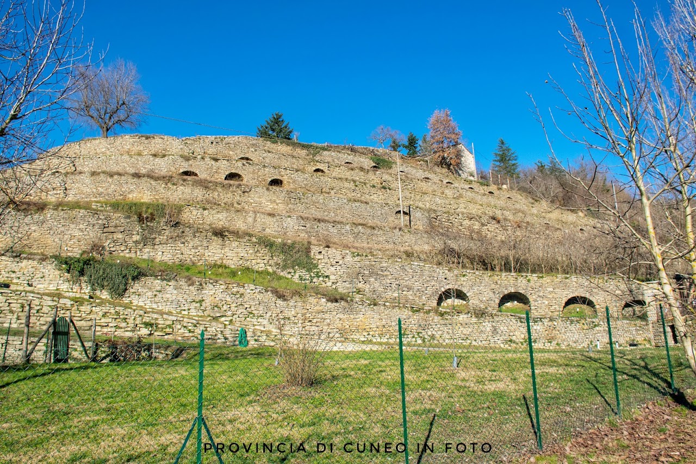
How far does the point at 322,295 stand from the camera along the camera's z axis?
14.6m

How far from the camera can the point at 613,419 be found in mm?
6016

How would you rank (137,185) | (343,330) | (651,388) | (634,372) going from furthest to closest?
(137,185), (343,330), (634,372), (651,388)

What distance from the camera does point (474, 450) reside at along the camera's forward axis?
4.80 m

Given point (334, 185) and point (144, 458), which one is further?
point (334, 185)

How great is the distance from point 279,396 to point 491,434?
135 inches

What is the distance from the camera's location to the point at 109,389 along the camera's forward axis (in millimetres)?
7098

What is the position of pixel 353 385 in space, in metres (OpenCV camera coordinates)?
(0.11, 2.93, 7.74)

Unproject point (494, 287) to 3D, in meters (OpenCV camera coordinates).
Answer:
(6.52, 2.48, 18.05)

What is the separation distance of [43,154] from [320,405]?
5.35 meters

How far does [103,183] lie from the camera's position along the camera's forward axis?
21.5 metres

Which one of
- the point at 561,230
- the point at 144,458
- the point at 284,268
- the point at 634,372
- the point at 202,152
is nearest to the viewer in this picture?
the point at 144,458

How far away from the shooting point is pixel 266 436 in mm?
5199

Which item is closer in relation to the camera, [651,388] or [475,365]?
[651,388]

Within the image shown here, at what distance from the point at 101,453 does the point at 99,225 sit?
15735mm

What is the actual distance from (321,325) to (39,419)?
9.30 metres

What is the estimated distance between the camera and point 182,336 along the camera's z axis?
40.9 feet

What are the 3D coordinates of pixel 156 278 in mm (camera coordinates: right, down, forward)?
(-6887, 1675, 14625)

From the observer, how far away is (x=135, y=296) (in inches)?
567

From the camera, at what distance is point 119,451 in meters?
4.71

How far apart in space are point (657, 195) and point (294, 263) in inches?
569

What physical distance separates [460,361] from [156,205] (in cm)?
1557

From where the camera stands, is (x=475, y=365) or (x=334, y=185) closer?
(x=475, y=365)
